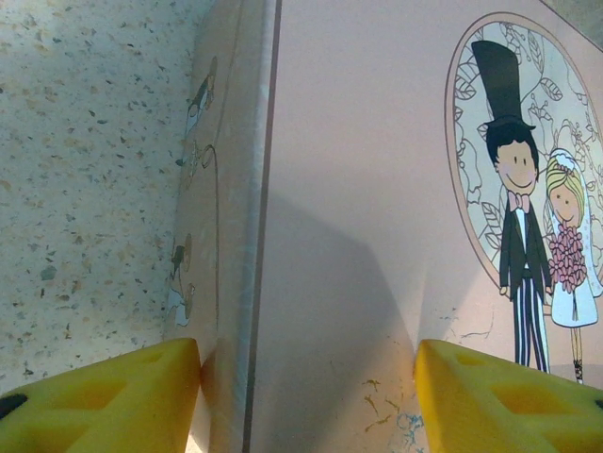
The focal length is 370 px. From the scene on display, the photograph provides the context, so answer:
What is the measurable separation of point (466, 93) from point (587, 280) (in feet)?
0.31

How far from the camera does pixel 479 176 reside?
119 millimetres

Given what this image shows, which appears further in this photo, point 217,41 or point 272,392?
point 217,41

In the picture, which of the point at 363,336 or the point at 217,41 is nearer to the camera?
the point at 363,336

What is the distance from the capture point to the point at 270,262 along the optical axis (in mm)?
79

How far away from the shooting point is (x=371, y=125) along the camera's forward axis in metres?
0.10

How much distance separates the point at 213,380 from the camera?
8.5 cm

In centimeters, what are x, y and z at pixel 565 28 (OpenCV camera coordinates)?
(11.9, -8.9, 16.4)

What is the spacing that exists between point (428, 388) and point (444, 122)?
0.08m

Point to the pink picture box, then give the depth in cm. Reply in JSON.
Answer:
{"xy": [359, 189], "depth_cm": 9.3}

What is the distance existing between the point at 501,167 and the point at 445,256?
44mm

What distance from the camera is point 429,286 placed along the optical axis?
0.10 m

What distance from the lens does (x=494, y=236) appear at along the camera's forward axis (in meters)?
0.12

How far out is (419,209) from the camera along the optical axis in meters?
0.10

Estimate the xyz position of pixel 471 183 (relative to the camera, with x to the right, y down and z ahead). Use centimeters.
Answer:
(5.4, -1.4, 11.6)

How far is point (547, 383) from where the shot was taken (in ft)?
0.22

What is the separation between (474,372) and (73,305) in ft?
0.41

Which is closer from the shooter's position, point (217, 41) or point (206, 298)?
point (206, 298)
